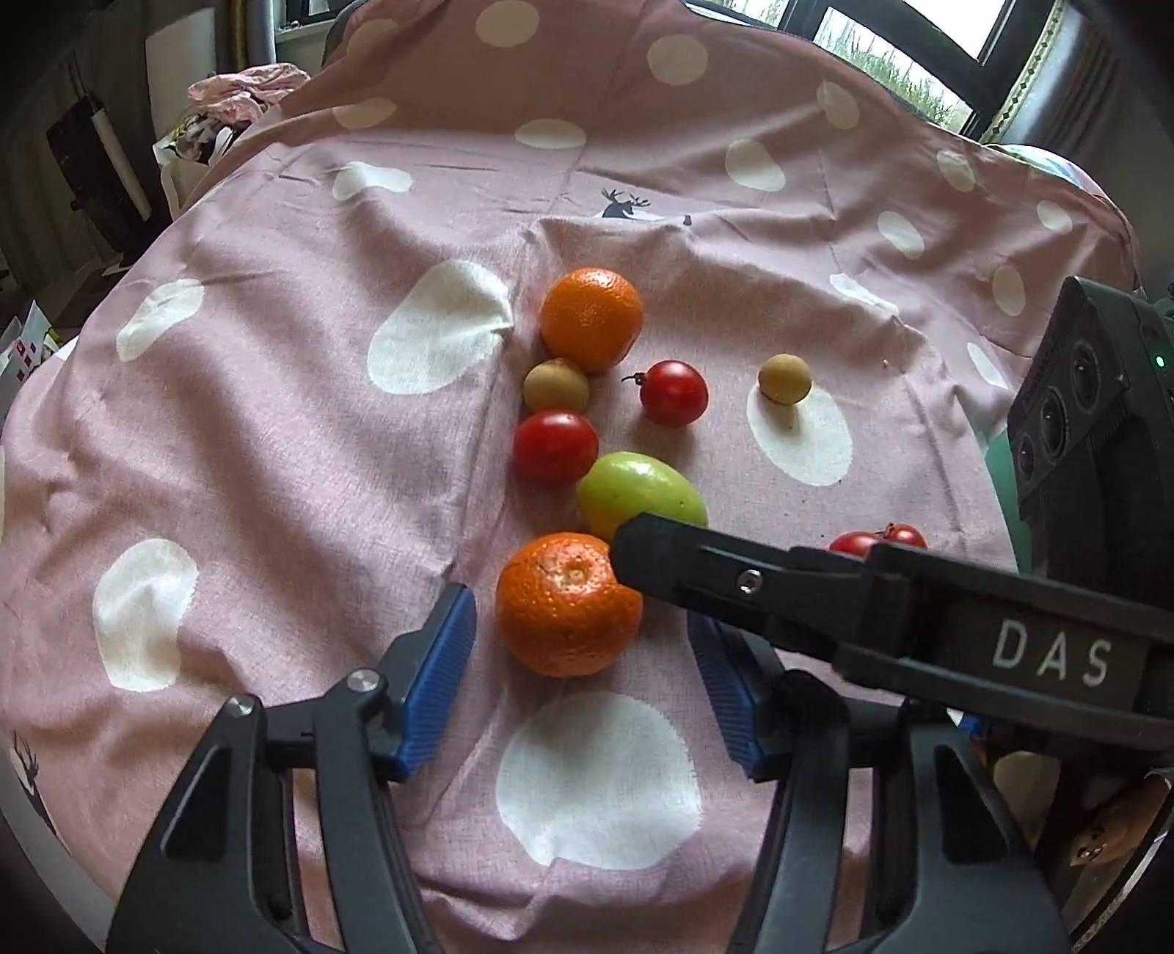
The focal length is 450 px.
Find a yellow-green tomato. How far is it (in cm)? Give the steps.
Pixel: (625, 485)
Edge pixels: (577, 502), (691, 484)
Size in the image = sqrt((691 - 577)**2 + (502 - 484)**2) = 115 px
Real size ~ 3.8 cm
Depth = focal length * real size / size in the image = 450 * 3.8 / 115 = 14.9 cm
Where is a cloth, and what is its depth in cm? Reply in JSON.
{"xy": [254, 475], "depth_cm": 12.5}
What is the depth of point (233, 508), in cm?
13.0
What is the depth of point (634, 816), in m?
0.11
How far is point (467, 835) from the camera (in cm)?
8.6
